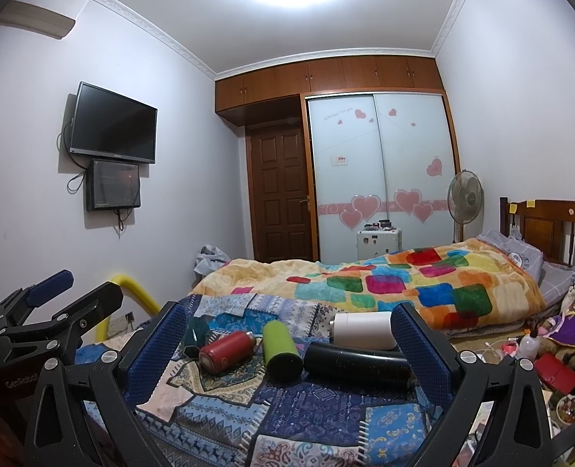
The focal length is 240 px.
Prompt: Next: depth of the surface at x=254, y=159 minus depth of the surface at x=329, y=398. I need it in metres. Roughly is fine.
Response: 2.8

Prompt: What's the camera's distance to the surface at x=216, y=64, in metres? Roughly is fine.
Response: 2.2

Prompt: Need the closer of the surface at x=153, y=263 and the surface at x=407, y=248 to the camera.
Response: surface at x=153, y=263

Prompt: How far is the surface at x=246, y=202 from me, looking through this camera, in metres? Roughly is fine.
Response: 3.2

Prompt: What's the distance from my viewpoint to the surface at x=230, y=61, in metres? Roughly is fine.
Response: 2.2

